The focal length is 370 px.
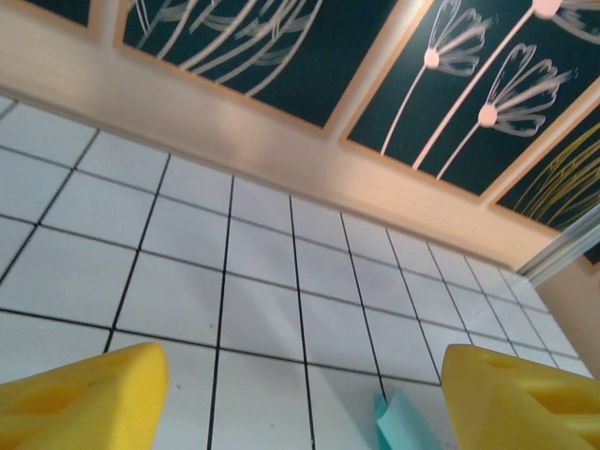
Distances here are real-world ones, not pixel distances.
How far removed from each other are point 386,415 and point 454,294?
314 mm

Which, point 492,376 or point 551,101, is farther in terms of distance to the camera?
point 551,101

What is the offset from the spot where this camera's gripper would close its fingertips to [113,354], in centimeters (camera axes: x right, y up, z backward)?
(-4.3, 0.5, 1.0)

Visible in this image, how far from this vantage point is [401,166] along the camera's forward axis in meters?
0.65

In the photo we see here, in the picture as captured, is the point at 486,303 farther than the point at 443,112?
Yes

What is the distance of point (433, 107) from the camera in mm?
586

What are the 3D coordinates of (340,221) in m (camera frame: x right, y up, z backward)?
(0.073, 0.009, -0.638)

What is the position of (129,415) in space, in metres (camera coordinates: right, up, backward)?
(-0.035, -0.039, -0.075)

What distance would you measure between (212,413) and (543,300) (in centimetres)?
80.9

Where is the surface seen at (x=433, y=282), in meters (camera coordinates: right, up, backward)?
(0.234, -0.096, -0.639)

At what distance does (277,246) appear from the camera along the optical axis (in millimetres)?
520

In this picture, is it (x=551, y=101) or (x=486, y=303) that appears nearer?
(x=551, y=101)

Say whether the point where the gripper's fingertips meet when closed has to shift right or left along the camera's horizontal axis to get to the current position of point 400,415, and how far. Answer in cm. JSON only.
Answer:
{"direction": "right", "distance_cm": 10.9}

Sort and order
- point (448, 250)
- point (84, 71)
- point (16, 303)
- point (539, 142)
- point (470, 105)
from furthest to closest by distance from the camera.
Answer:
point (448, 250)
point (539, 142)
point (470, 105)
point (84, 71)
point (16, 303)

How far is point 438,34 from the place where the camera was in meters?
0.51

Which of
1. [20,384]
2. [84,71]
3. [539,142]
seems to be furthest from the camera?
[539,142]

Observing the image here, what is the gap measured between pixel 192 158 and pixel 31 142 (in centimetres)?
20.4

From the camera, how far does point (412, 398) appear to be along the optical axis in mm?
440

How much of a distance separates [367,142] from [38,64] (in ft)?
1.58

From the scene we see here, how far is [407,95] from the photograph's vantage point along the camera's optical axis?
0.57m

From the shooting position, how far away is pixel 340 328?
1.530 feet

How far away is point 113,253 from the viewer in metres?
0.39

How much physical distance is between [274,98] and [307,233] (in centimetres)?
20.9

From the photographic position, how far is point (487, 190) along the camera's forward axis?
709mm

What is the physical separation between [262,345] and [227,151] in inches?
12.96

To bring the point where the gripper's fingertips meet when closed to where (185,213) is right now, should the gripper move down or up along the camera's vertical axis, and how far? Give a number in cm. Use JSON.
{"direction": "up", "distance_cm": 5.2}

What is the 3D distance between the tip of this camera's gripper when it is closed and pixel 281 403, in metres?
0.30
